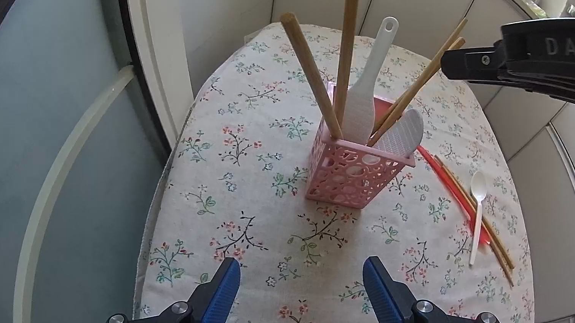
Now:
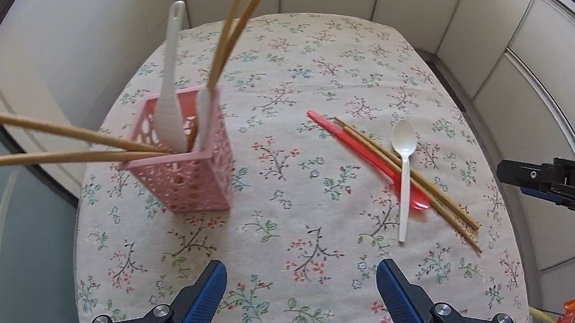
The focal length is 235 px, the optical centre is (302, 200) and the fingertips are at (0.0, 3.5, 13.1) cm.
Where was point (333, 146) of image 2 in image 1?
[434, 179]
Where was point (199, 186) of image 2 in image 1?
[367, 183]
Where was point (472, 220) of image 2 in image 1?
[510, 260]
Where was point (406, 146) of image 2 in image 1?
[479, 193]
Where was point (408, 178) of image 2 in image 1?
[480, 218]
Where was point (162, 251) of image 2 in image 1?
[290, 233]
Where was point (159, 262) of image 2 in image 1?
[285, 244]
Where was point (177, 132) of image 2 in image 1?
[363, 129]
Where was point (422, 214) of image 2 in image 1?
[484, 247]
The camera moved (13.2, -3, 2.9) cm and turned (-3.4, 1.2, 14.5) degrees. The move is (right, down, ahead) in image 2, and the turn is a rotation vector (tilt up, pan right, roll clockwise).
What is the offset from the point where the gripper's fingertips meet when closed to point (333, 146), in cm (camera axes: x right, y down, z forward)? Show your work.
Same point in image 1: (434, 179)
Lens distortion: too large to triangulate
Estimated depth ≈ 27.3 cm
Right of the camera = (x - centre x) · depth / focal length = (333 - 302) · 27.3 / 235 = 3.6 cm
Down from the camera = (y - centre y) · depth / focal length = (146 - 200) · 27.3 / 235 = -6.3 cm
Offset = (right, down, depth) - fingertips = (3.6, -6.3, 27.3) - (0.0, 3.5, 13.1) = (3.6, -9.8, 14.2) cm
Would the fingertips close on that exact spot? no
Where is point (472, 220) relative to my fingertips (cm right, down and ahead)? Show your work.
Same point in image 1: (510, 260)
Lens distortion: too large to triangulate
Estimated depth ≈ 24.1 cm
Right of the camera ≈ 21.6 cm
Down from the camera ≈ 2.5 cm
Offset = (right, down, depth) - fingertips = (21.6, 2.5, 24.1) - (0.0, 3.5, 13.1) = (21.6, -1.0, 11.0) cm
Would the fingertips close on that exact spot? no
